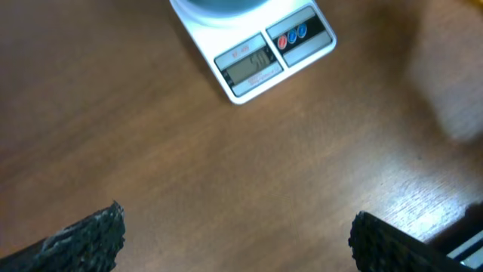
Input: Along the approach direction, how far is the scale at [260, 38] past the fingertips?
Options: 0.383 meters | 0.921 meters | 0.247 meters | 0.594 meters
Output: 0.247 meters
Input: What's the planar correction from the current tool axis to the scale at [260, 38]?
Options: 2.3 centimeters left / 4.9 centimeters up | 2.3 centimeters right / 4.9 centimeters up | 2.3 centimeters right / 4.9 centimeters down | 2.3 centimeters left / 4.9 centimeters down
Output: 2.3 centimeters right / 4.9 centimeters up
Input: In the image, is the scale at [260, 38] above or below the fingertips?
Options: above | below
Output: above
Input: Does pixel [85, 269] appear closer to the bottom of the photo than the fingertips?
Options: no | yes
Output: yes
